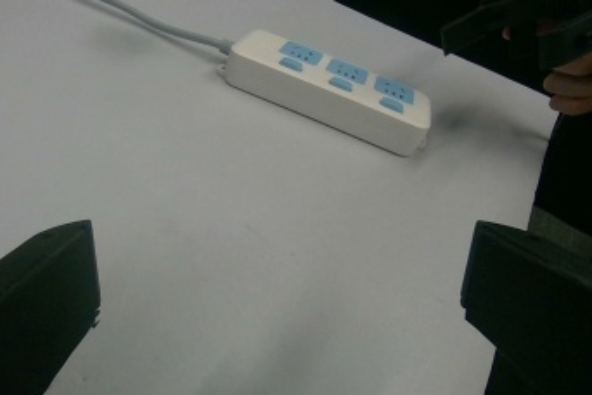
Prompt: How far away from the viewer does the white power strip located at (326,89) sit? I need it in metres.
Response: Approximately 0.286 metres.

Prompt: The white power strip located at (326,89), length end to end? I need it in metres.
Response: Approximately 0.164 metres.

